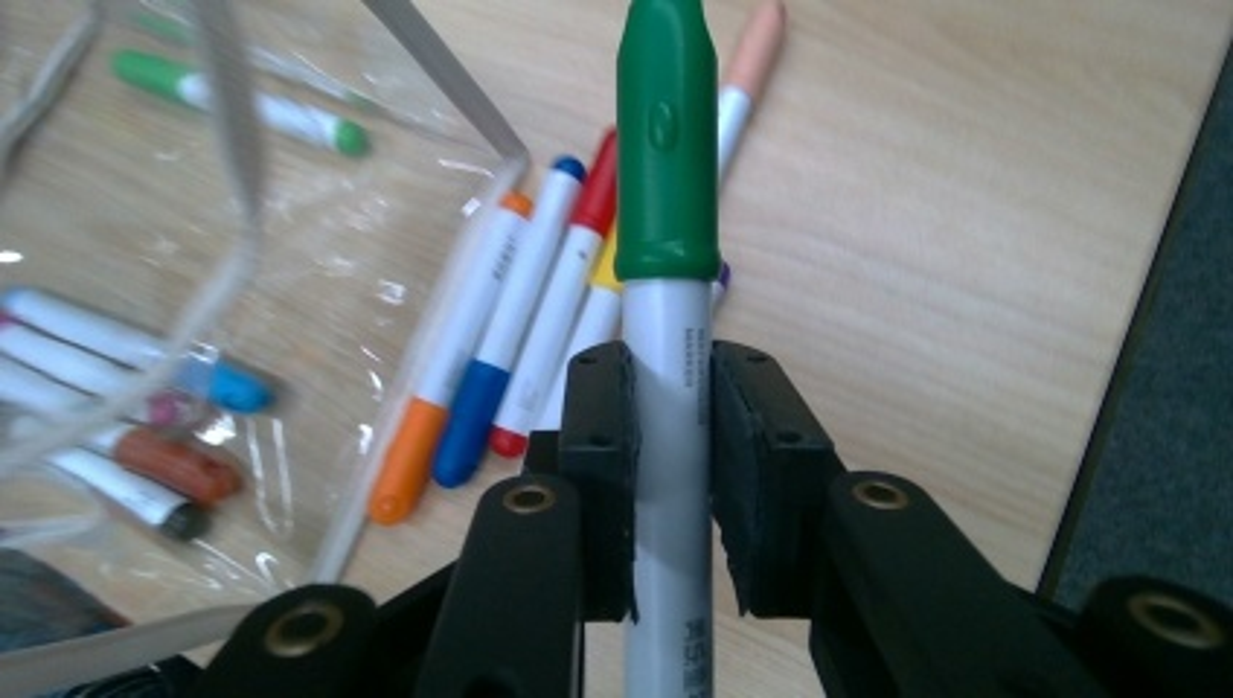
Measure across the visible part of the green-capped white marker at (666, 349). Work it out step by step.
Physical span: about 1.4 cm
Opposite edges: (629, 349), (711, 349)
Span in pixels = 711 - 629 = 82 px
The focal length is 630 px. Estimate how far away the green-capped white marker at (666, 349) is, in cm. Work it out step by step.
Distance = focal length * physical span / span in pixels = 630 * 1.4 / 82 = 10.8 cm
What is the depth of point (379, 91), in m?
0.284
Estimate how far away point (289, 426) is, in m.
0.253
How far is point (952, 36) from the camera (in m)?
0.258
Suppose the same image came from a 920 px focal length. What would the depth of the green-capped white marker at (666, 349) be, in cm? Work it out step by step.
Distance = focal length * physical span / span in pixels = 920 * 1.4 / 82 = 15.7 cm
